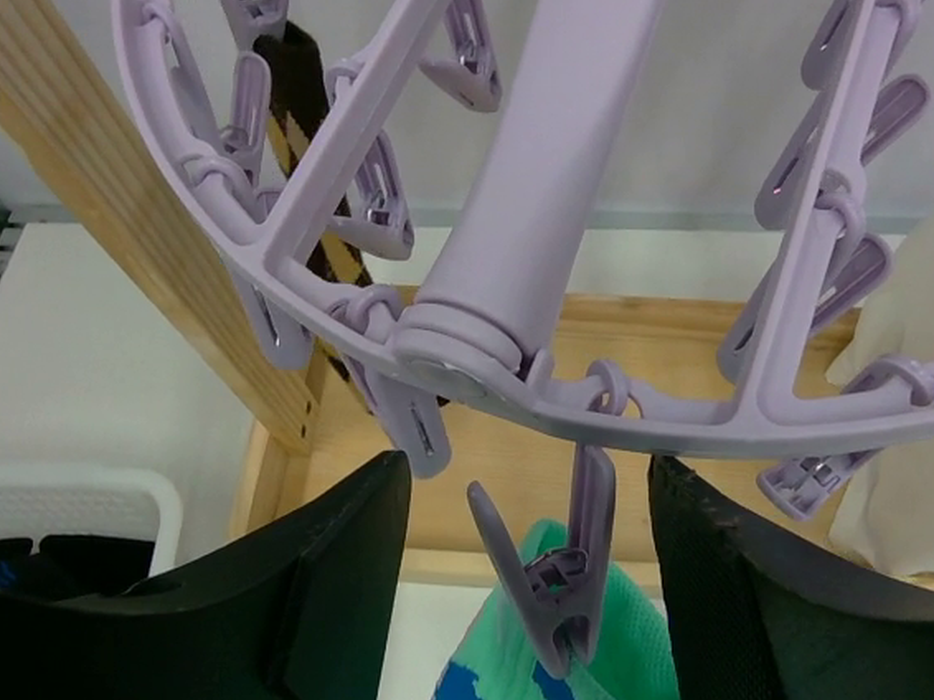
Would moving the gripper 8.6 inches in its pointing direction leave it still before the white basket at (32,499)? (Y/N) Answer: N
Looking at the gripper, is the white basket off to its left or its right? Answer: I'm going with left.
